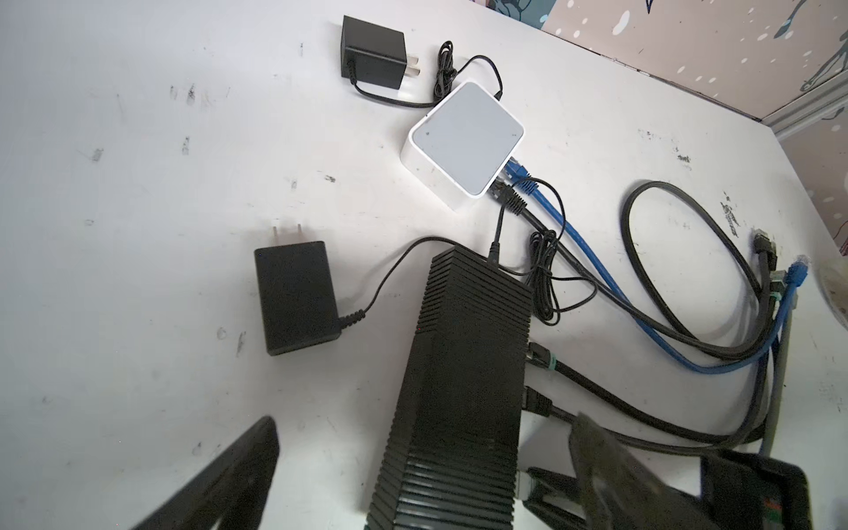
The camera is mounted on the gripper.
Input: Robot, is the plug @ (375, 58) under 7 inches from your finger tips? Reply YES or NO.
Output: NO
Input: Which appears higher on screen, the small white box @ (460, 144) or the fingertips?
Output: the small white box @ (460, 144)
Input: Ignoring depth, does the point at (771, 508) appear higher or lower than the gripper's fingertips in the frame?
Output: lower
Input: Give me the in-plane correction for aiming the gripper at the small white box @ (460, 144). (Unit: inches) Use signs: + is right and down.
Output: (+1.3, -2.3)
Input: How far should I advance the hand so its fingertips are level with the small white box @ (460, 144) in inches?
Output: 7.0
